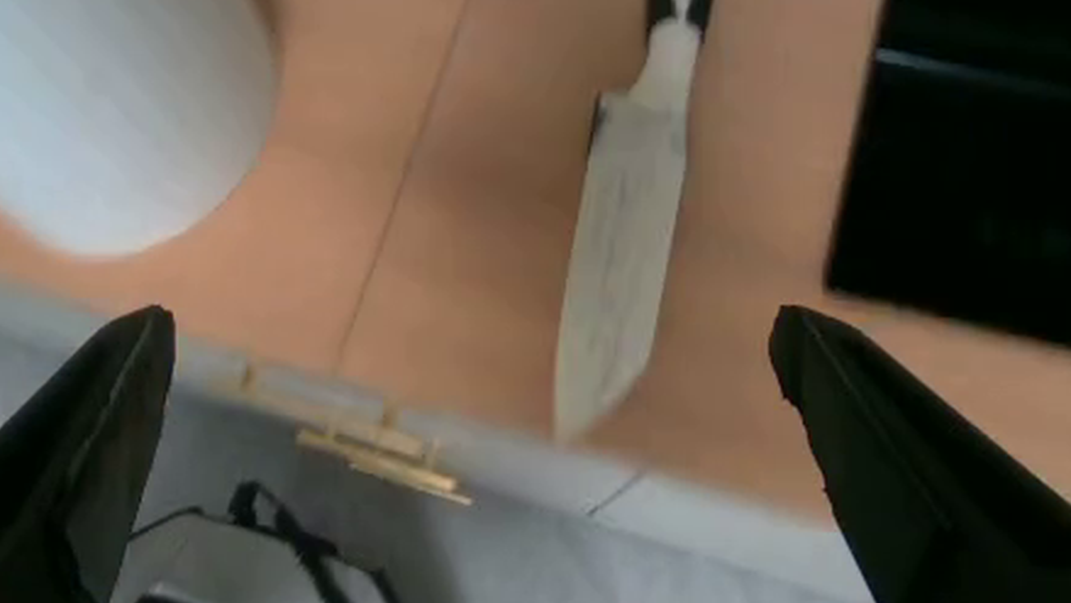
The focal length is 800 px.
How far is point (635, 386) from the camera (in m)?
0.368
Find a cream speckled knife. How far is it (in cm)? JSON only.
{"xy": [628, 225], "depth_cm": 38.0}
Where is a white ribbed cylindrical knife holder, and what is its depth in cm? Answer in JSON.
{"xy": [8, 76], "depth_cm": 26.7}
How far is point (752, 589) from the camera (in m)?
1.074
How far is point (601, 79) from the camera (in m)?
0.415
